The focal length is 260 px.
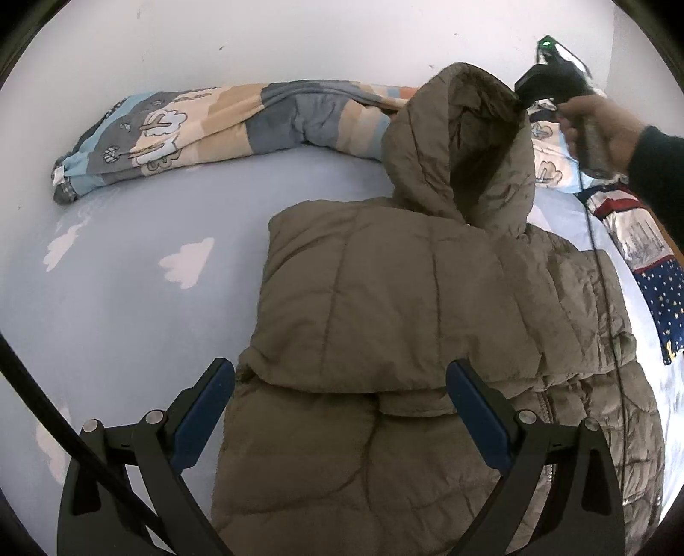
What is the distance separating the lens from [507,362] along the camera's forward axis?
0.144 m

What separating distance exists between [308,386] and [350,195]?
304mm

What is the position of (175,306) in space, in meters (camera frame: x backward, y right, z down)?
(-0.238, -0.172, 0.022)

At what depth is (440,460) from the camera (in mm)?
131

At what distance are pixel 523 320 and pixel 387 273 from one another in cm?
10.6

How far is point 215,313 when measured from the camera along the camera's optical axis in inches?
9.31

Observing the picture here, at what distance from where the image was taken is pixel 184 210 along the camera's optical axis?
348mm

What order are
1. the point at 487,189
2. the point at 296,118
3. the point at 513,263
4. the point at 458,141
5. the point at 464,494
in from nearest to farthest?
the point at 464,494 < the point at 513,263 < the point at 487,189 < the point at 458,141 < the point at 296,118

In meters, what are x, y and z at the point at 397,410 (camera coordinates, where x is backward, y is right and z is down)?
(-0.149, 0.036, 0.078)

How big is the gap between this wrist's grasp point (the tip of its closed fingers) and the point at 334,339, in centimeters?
2.5

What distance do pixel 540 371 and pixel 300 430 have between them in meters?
0.174

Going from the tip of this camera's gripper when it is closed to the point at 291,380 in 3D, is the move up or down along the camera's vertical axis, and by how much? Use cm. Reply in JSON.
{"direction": "down", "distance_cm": 2.5}

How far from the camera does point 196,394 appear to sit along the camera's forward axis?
0.078m

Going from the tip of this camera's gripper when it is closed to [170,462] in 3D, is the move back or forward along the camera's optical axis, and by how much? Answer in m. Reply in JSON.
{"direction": "back", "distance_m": 0.083}

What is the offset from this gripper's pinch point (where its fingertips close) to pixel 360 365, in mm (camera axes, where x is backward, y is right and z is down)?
(-19, 13, 12)

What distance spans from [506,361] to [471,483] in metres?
0.087

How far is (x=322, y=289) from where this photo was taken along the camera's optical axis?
0.172 metres

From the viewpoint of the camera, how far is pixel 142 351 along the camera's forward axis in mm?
201

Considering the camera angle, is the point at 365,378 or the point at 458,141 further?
the point at 458,141

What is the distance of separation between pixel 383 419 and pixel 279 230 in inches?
6.83

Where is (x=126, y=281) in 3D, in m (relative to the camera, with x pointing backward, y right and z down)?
(-0.255, -0.272, -0.005)

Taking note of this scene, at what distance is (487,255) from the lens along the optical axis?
193 mm

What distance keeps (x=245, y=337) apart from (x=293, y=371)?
3.52 inches

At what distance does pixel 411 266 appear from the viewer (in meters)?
0.183

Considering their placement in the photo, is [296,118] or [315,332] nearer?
[315,332]

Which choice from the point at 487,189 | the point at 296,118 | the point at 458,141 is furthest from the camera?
the point at 296,118
